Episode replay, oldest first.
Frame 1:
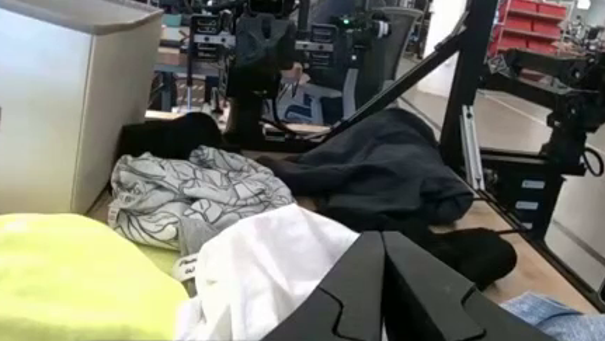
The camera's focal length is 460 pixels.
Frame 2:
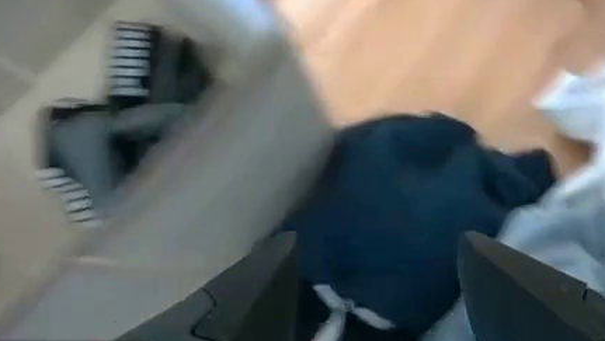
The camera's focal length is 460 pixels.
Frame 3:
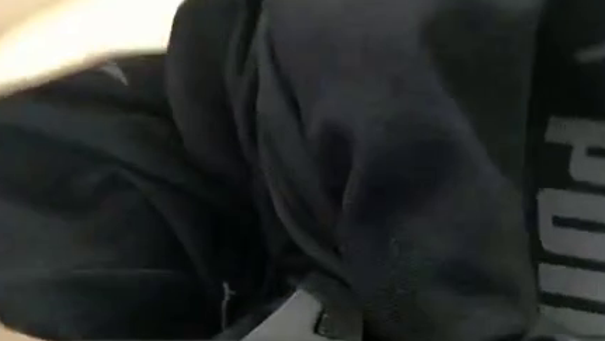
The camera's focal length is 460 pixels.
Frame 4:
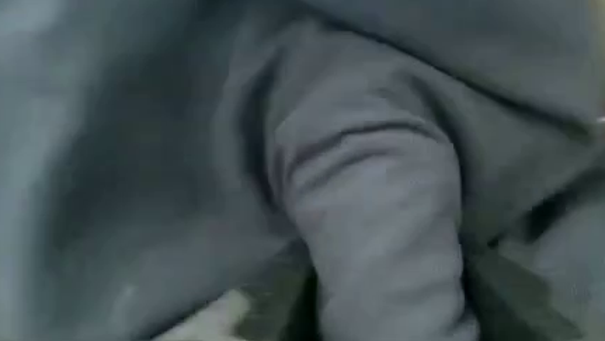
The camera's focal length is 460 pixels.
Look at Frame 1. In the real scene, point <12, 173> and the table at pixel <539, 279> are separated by 21.6 in, point to point.
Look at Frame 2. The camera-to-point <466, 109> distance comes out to 14.3 in.
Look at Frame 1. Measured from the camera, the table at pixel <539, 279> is 18.6 in away.
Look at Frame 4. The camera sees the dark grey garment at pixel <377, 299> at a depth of 2.9 in.
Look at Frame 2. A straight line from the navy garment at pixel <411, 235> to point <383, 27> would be 8.2 in long.
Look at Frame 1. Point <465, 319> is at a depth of 2.4 in.
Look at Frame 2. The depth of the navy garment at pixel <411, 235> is 11.3 in.
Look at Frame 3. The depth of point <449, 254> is 2.9 in.
